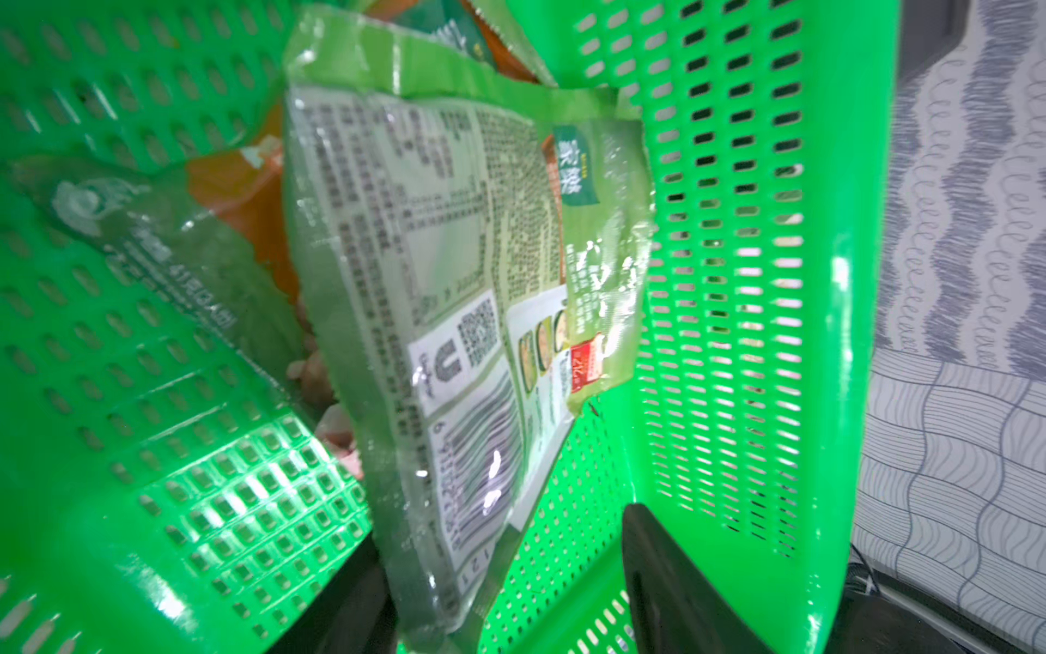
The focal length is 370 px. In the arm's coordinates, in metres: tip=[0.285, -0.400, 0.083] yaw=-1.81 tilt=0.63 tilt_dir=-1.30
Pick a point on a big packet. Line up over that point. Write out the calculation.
Big packet: at (453, 317)
Where the gripper would land: (511, 519)
Gap right in the image: about -0.016 m
Gap up in the image: about 0.053 m
Image right, in the arm's axes = (cos(yaw), sin(yaw)) = (cos(-1.81), sin(-1.81)) = (-0.237, -0.972)
Image up, in the arm's axes = (-sin(yaw), cos(yaw)) = (0.972, -0.237)
Move = gap right * image right + gap up * image up = -0.016 * (-0.237, -0.972) + 0.053 * (0.972, -0.237) = (0.055, 0.003) m
New position = tip + move = (0.285, -0.400) + (0.055, 0.003) = (0.340, -0.397) m
Length of the move = sqrt(0.055^2 + 0.003^2) = 0.055 m
Already lined up (within 0.02 m)? 0.055 >= 0.02, so no
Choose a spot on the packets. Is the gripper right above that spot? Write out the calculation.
Packets: at (243, 216)
Where the gripper would land: (511, 519)
Gap right in the image: about -0.051 m
Gap up in the image: about 0.074 m
Image right, in the arm's axes = (cos(yaw), sin(yaw)) = (cos(-1.81), sin(-1.81)) = (-0.237, -0.972)
Image up, in the arm's axes = (-sin(yaw), cos(yaw)) = (0.972, -0.237)
Move = gap right * image right + gap up * image up = -0.051 * (-0.237, -0.972) + 0.074 * (0.972, -0.237) = (0.084, 0.032) m
New position = tip + move = (0.285, -0.400) + (0.084, 0.032) = (0.369, -0.368) m
Length of the move = sqrt(0.084^2 + 0.032^2) = 0.090 m
Lined up (within 0.02 m)? 0.090 >= 0.02, so no
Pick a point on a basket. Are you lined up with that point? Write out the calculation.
Basket: at (736, 284)
Where the gripper would land: (511, 519)
Gap right in the image: about 0.103 m
Gap up in the image: about 0.053 m
Image right, in the arm's axes = (cos(yaw), sin(yaw)) = (cos(-1.81), sin(-1.81)) = (-0.237, -0.972)
Image up, in the arm's axes = (-sin(yaw), cos(yaw)) = (0.972, -0.237)
Move = gap right * image right + gap up * image up = 0.103 * (-0.237, -0.972) + 0.053 * (0.972, -0.237) = (0.027, -0.113) m
New position = tip + move = (0.285, -0.400) + (0.027, -0.113) = (0.312, -0.513) m
Length of the move = sqrt(0.027^2 + (-0.113)^2) = 0.116 m
Lined up (within 0.02 m)? 0.116 >= 0.02, so no
